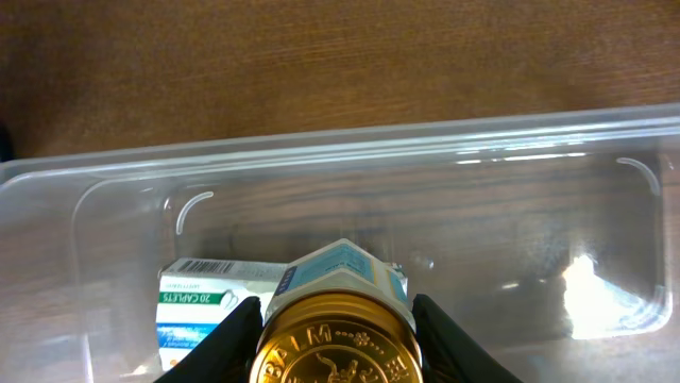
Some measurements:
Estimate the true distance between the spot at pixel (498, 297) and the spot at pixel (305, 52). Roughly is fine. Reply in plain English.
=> Looks like 18 cm.
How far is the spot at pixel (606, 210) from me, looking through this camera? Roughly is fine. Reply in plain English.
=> Close to 20 cm.
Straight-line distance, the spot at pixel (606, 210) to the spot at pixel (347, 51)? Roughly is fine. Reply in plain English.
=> approx 18 cm
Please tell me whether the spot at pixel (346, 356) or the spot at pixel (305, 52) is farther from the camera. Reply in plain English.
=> That would be the spot at pixel (305, 52).
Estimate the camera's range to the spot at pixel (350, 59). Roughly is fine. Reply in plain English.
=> Depth: 20 cm.
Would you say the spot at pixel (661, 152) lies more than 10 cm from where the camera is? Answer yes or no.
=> yes
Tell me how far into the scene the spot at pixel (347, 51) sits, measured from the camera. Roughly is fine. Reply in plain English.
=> 20 cm or so.
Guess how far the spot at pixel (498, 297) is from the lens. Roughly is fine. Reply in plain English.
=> Close to 20 cm.
